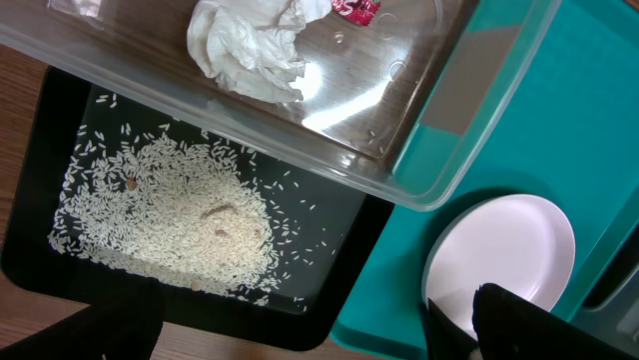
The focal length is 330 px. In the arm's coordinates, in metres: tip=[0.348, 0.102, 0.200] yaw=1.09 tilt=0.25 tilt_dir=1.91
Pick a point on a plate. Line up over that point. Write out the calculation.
Plate: at (504, 245)
Spot straight below the gripper: (280, 158)
Offset right in the image ≈ 0.244 m
Offset up in the image ≈ -0.104 m
Image right, in the arm's axes = (cos(yaw), sin(yaw)) = (cos(1.09), sin(1.09)) = (0.462, 0.887)
Image up, in the arm's axes = (-sin(yaw), cos(yaw)) = (-0.887, 0.462)
Move = offset right * image right + offset up * image up = 0.244 * (0.462, 0.887) + (-0.104) * (-0.887, 0.462) = (0.205, 0.168) m
New position = tip + move = (0.348, 0.102) + (0.205, 0.168) = (0.553, 0.270) m
Length of the move = sqrt(0.205^2 + 0.168^2) = 0.265 m
Lined up before the move (within 0.02 m)? 0.265 >= 0.02, so no
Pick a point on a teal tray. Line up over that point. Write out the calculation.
Teal tray: at (560, 153)
Spot straight below the gripper: (280, 158)
Offset right in the image ≈ 0.295 m
Offset up in the image ≈ -0.003 m
Image right, in the arm's axes = (cos(yaw), sin(yaw)) = (cos(1.09), sin(1.09)) = (0.462, 0.887)
Image up, in the arm's axes = (-sin(yaw), cos(yaw)) = (-0.887, 0.462)
Move = offset right * image right + offset up * image up = 0.295 * (0.462, 0.887) + (-0.003) * (-0.887, 0.462) = (0.139, 0.260) m
New position = tip + move = (0.348, 0.102) + (0.139, 0.260) = (0.487, 0.362) m
Length of the move = sqrt(0.139^2 + 0.260^2) = 0.295 m
Lined up before the move (within 0.02 m)? 0.295 >= 0.02, so no
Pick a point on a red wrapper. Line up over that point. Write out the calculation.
Red wrapper: at (360, 18)
Spot straight below the gripper: (280, 158)
Offset right in the image ≈ 0.066 m
Offset up in the image ≈ 0.114 m
Image right, in the arm's axes = (cos(yaw), sin(yaw)) = (cos(1.09), sin(1.09)) = (0.462, 0.887)
Image up, in the arm's axes = (-sin(yaw), cos(yaw)) = (-0.887, 0.462)
Move = offset right * image right + offset up * image up = 0.066 * (0.462, 0.887) + 0.114 * (-0.887, 0.462) = (-0.071, 0.111) m
New position = tip + move = (0.348, 0.102) + (-0.071, 0.111) = (0.277, 0.213) m
Length of the move = sqrt((-0.071)^2 + 0.111^2) = 0.132 m
Lined up before the move (within 0.02 m)? 0.132 >= 0.02, so no
